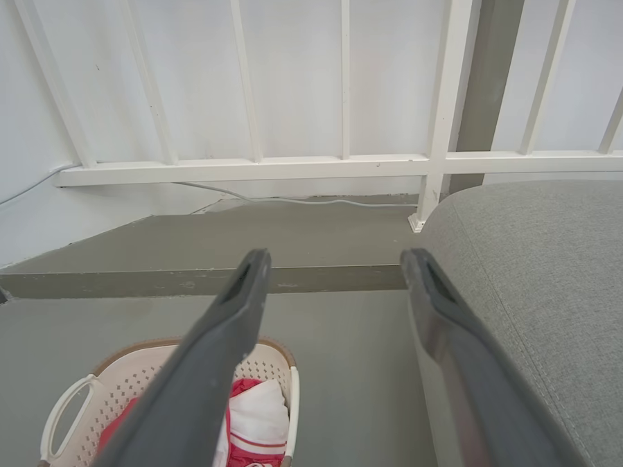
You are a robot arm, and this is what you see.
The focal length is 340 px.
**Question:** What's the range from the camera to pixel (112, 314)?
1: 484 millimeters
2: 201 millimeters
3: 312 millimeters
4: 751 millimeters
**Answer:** 4

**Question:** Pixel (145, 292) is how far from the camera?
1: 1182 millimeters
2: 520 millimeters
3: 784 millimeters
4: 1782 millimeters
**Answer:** 3

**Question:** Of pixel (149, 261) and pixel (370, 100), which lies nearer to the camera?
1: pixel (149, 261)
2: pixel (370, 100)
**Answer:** 1

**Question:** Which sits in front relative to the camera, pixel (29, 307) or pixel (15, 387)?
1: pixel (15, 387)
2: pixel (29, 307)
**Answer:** 1

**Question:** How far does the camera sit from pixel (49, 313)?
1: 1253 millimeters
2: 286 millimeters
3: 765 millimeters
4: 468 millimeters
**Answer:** 3

